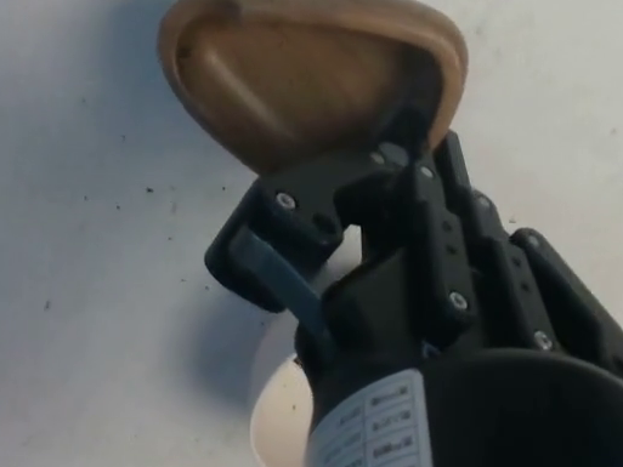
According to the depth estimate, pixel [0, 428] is 35.7 centimetres from the camera.
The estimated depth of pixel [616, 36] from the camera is 32.9 centimetres.
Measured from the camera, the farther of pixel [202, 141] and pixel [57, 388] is pixel [57, 388].
